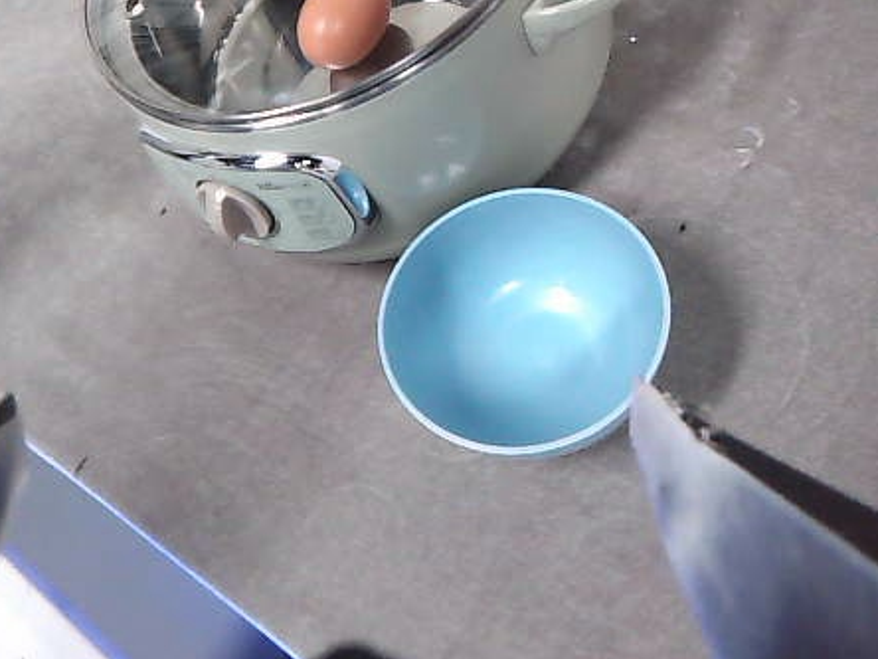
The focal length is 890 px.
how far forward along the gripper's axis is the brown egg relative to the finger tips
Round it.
0.34 m
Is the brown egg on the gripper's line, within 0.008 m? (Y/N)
N
